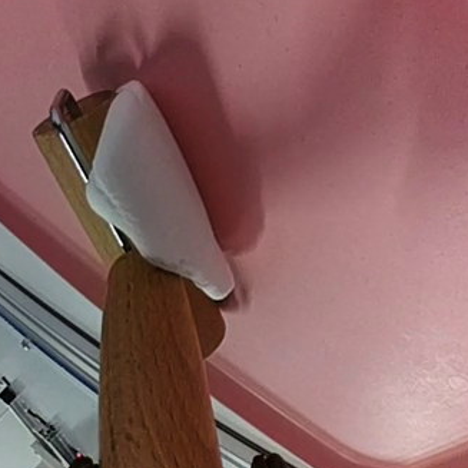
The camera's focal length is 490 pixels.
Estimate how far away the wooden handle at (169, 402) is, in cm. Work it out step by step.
True span ≈ 2.4 cm
Endpoints: (100, 409), (209, 399)
Span in pixels = √((209 − 100)² + (409 − 399)²) = 109 px
Depth = focal length × true span / span in pixels = 490 × 2.4 / 109 = 10.8 cm
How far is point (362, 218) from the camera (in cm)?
12.9
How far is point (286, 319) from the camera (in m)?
0.180
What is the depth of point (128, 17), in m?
0.136
